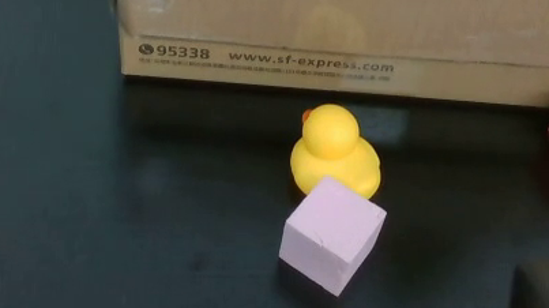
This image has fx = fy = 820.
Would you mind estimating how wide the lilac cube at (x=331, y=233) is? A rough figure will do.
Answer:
approx. 4cm
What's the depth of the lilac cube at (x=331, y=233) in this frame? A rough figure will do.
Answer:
approx. 40cm
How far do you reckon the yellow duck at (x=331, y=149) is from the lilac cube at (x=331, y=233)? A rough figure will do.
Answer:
approx. 5cm
